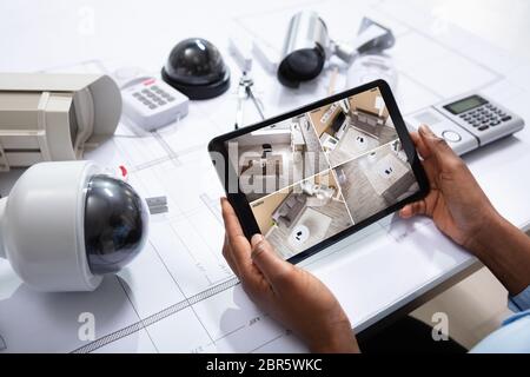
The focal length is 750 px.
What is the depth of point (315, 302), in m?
0.805
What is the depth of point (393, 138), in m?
0.944
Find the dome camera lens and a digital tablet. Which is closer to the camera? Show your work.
Dome camera lens: at (113, 224), depth ~ 79.1 cm
Digital tablet: at (319, 170), depth ~ 89.4 cm
Comparison: 79.1 < 89.4
Answer: dome camera lens
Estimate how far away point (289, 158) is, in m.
0.884
